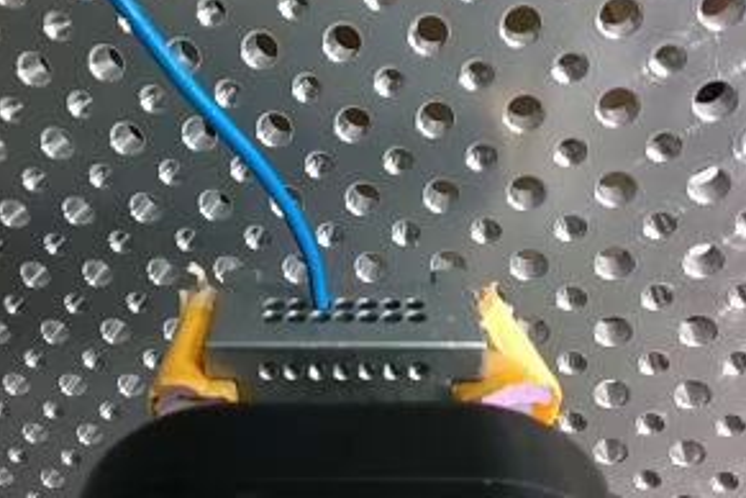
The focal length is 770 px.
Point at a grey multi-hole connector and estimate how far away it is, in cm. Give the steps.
Location: (378, 350)
Edge pixels: (208, 338), (483, 338)
Size in the image = 483 - 208 = 275 px
Physical size ≈ 4.0 cm
Distance = focal length · physical size / size in the image = 770 · 4.0 / 275 = 11.2 cm
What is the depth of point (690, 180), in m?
0.181
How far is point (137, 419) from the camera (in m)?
0.246
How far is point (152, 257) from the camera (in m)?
0.217
